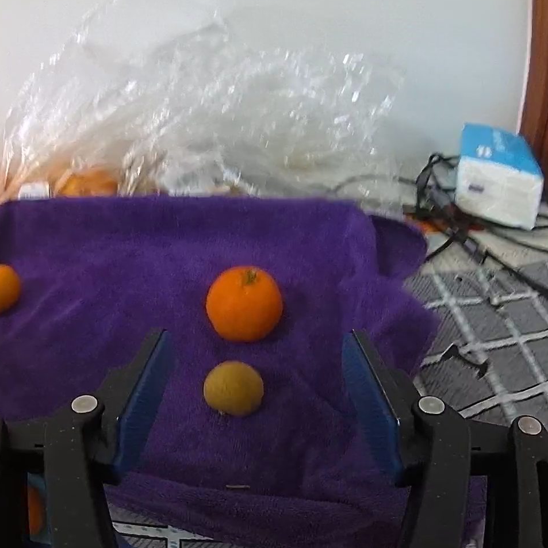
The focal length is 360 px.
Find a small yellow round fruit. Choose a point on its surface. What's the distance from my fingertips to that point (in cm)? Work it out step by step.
Where the fingertips would meet: pixel (260, 343), depth ≈ 12.9 cm
Small yellow round fruit: pixel (233, 389), depth ≈ 15.2 cm
Forward = object depth - fingertip depth = 15.2 - 12.9 = 2.3 cm
Right of the fingertips ≈ -1.2 cm
Down from the fingertips ≈ 2.9 cm
Straight-line distance = sqrt(forward^2 + right^2 + down^2) = sqrt(2.3^2 + (-1.2)^2 + 2.9^2) = 3.9 cm
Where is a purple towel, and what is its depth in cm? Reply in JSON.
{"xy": [108, 269], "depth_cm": 25.1}
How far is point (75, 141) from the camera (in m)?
0.335
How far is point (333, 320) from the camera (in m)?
0.203
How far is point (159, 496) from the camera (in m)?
0.103
